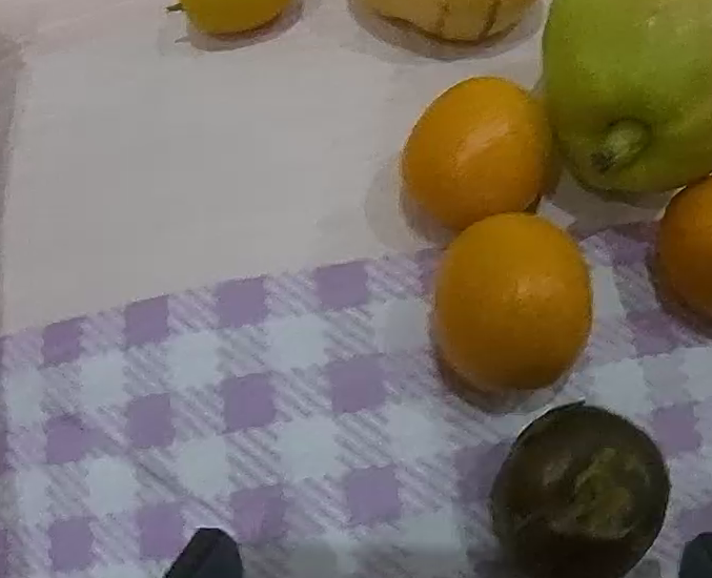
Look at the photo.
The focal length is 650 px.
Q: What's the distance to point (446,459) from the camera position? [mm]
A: 138mm
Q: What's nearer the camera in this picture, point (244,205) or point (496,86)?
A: point (496,86)
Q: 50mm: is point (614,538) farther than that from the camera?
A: yes
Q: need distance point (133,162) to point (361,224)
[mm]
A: 73mm
